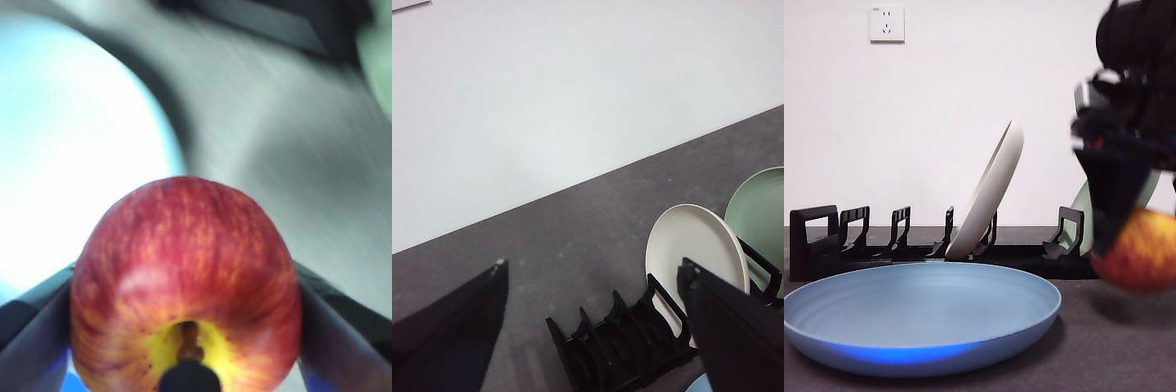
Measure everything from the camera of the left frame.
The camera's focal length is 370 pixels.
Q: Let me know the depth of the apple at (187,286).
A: 83 mm.
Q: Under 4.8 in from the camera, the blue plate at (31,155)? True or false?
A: False.
